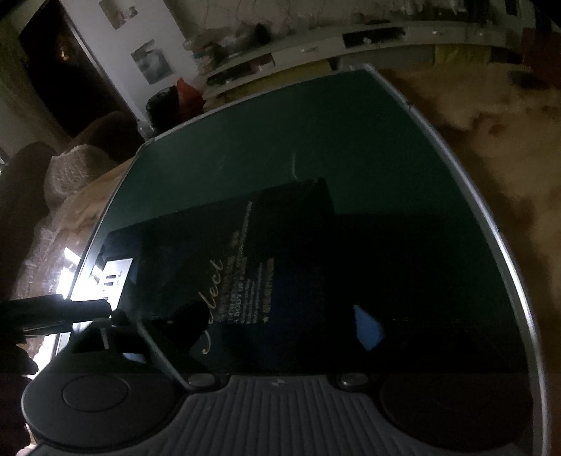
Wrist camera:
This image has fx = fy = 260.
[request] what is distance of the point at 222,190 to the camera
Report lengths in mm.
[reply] 313 millimeters or so.
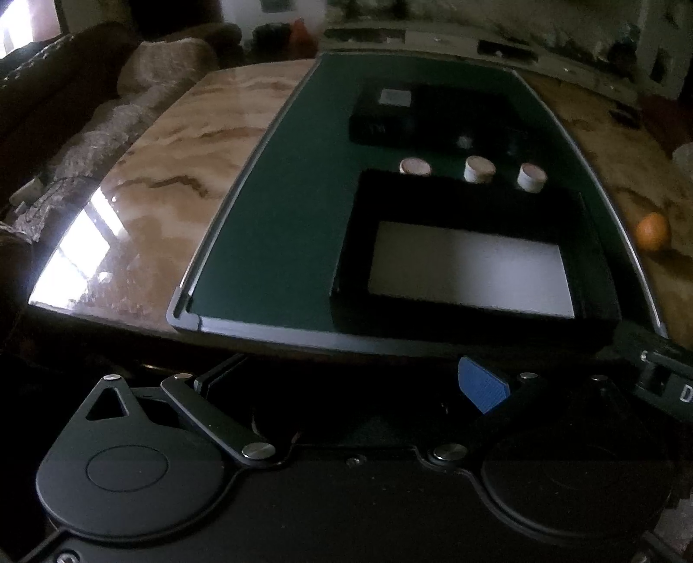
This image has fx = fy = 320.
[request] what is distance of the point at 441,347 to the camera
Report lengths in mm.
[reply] 263 millimeters or so.
